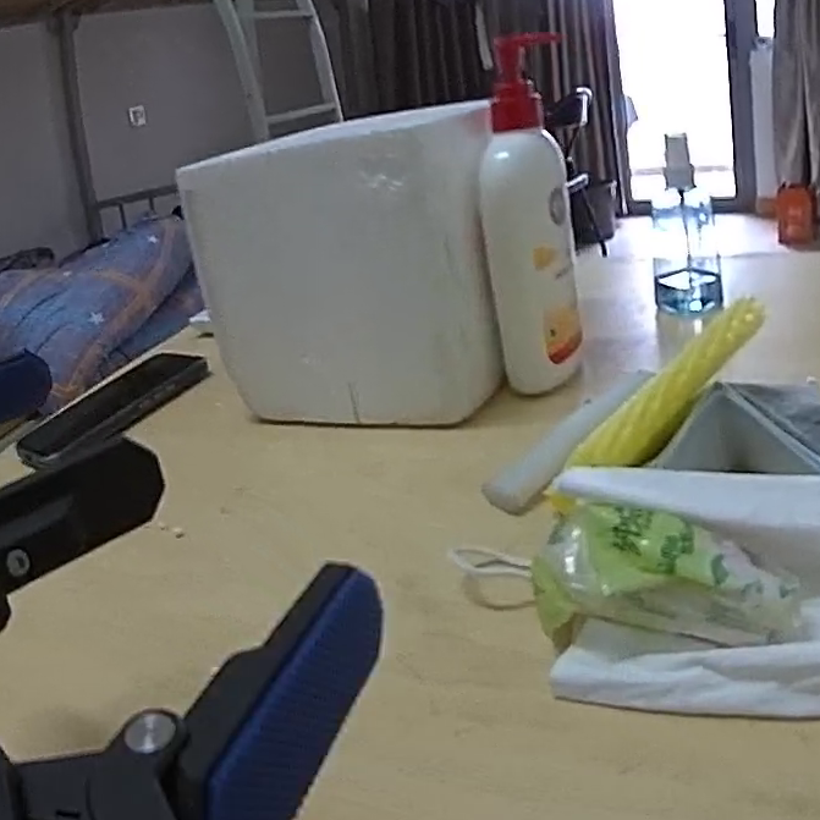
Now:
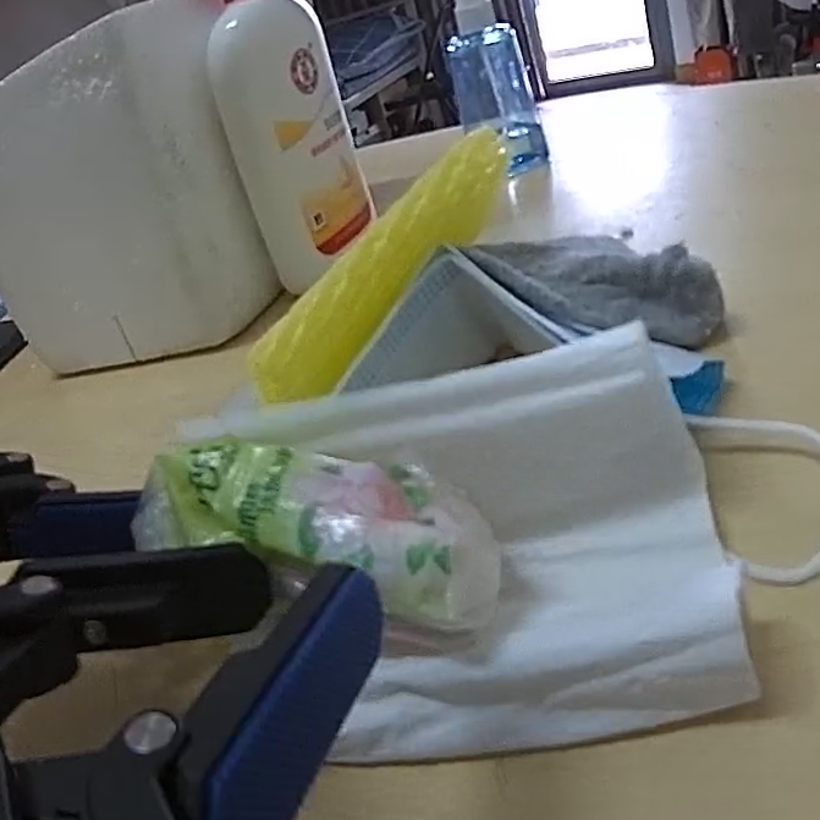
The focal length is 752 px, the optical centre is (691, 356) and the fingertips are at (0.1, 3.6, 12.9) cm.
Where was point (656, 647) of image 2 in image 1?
out of view
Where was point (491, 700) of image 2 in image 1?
[759, 679]
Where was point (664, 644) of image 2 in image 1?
out of view
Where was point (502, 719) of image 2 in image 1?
[764, 692]
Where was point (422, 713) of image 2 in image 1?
[707, 680]
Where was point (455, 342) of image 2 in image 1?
[712, 453]
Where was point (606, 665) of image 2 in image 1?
out of view
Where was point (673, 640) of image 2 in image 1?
out of view
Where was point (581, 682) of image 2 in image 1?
[818, 675]
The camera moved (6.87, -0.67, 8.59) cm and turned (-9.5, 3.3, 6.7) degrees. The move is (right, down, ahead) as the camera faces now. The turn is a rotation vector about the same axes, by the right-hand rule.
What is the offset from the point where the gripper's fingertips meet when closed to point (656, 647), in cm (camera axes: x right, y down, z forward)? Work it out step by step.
Same point in image 1: out of view, so can't triangulate
Depth by eye ≈ 13.0 cm
Right of the camera ≈ -0.6 cm
Down from the camera ≈ 5.3 cm
From the fingertips = (right, down, depth) - fingertips = (-0.6, 5.3, 13.0) - (0.1, 3.6, 12.9) = (-0.7, 1.7, 0.1) cm
Between the fingers? maybe
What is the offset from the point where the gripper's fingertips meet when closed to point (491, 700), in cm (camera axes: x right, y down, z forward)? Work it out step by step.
Same point in image 1: (759, 679)
Lens distortion: too large to triangulate
Depth by eye ≈ 13.2 cm
Right of the camera ≈ -3.9 cm
Down from the camera ≈ 6.7 cm
From the fingertips = (right, down, depth) - fingertips = (-3.9, 6.7, 13.2) - (0.1, 3.6, 12.9) = (-4.0, 3.1, 0.3) cm
Between the fingers? no
